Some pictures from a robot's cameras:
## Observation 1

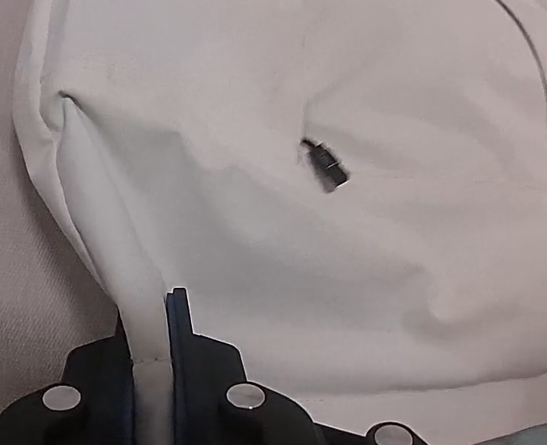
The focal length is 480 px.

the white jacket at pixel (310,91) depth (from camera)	18 cm
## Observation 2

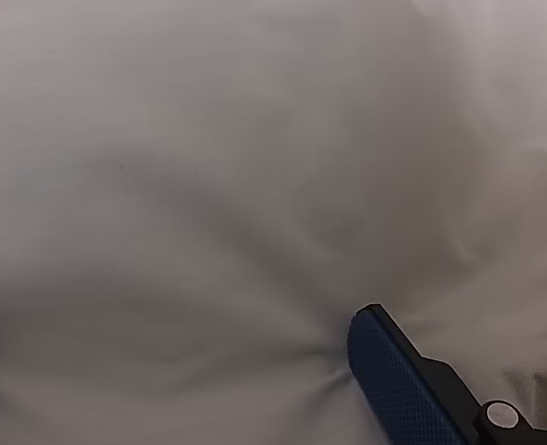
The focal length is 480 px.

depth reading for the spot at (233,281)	13 cm
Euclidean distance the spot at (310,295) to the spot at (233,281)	2 cm
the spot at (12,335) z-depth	11 cm
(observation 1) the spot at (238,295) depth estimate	14 cm
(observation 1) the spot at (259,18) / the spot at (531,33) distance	23 cm
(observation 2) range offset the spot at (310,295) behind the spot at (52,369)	2 cm
